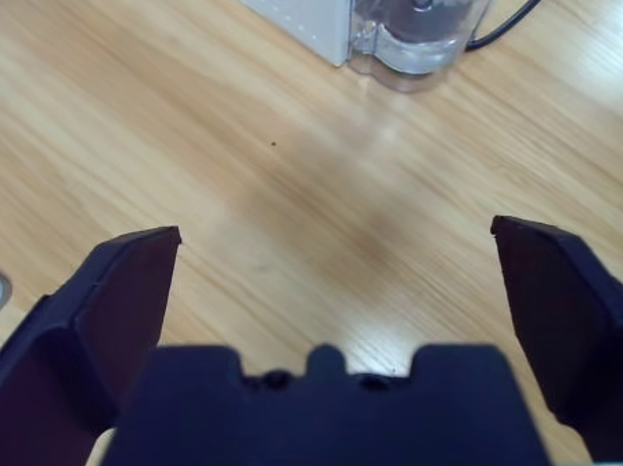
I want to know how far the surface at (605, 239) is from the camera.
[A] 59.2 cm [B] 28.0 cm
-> B
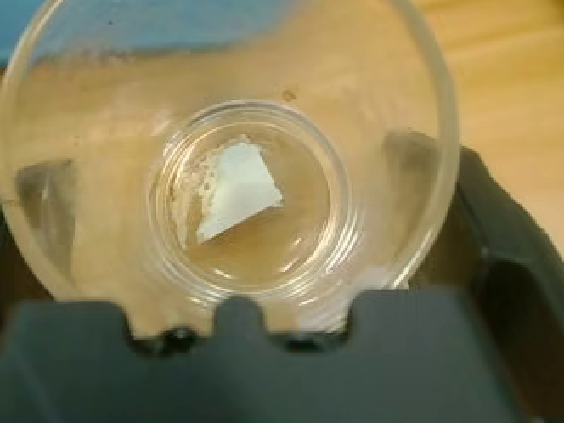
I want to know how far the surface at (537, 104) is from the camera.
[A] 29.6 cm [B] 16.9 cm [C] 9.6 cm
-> B
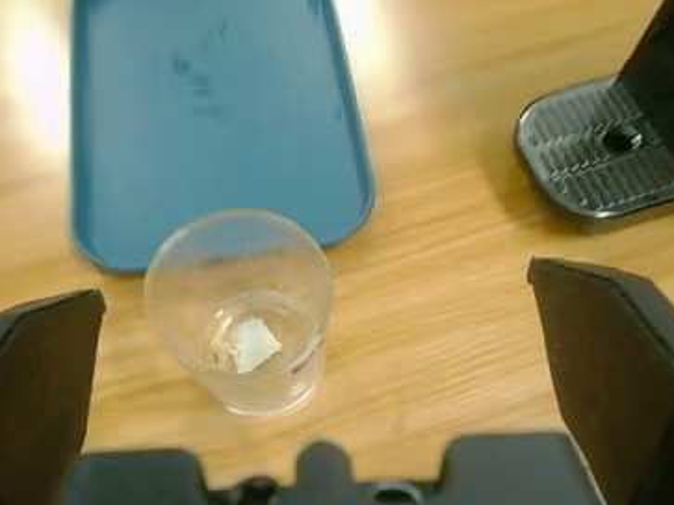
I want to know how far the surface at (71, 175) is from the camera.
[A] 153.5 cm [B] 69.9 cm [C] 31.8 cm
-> C
